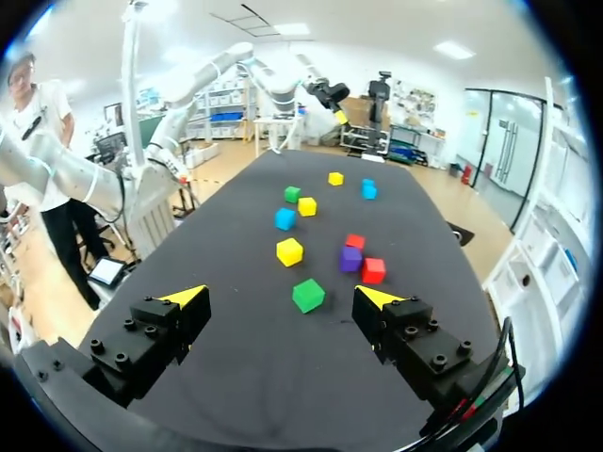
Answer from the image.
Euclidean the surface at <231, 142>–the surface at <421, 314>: 489.7 centimeters
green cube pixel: <307, 295>
